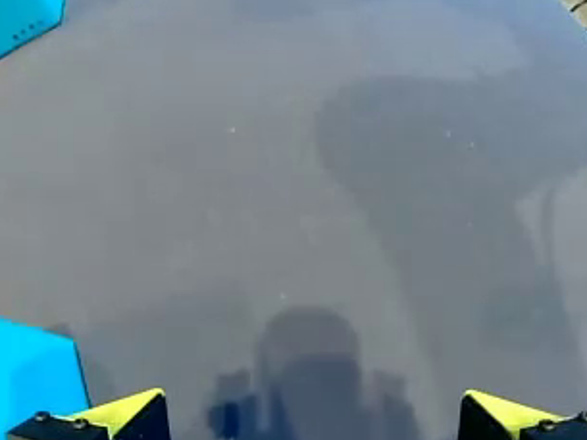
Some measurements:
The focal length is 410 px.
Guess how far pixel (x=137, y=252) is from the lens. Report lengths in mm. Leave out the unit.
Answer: 301
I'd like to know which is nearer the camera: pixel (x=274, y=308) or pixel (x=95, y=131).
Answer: pixel (x=274, y=308)
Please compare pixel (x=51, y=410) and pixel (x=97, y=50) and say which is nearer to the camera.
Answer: pixel (x=51, y=410)
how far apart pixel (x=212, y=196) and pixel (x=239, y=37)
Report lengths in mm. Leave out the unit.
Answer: 183
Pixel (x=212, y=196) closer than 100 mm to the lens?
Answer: no
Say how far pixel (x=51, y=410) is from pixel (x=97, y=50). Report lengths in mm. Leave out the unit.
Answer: 374
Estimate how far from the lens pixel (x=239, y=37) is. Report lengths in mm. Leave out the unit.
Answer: 386
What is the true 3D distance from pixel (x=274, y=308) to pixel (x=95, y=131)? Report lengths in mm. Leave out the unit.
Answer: 241
